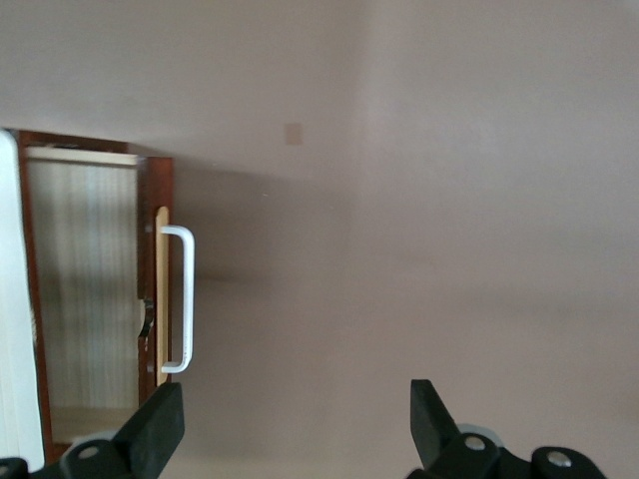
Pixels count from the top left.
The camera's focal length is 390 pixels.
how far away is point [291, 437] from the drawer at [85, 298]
about 40 cm
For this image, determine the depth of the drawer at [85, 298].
about 45 cm
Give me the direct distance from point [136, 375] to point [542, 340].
about 61 cm
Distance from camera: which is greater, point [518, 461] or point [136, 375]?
point [136, 375]
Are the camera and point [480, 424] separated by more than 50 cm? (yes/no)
yes
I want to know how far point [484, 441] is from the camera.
about 10 cm
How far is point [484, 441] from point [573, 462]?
about 2 cm
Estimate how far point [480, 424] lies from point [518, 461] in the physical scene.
about 65 cm
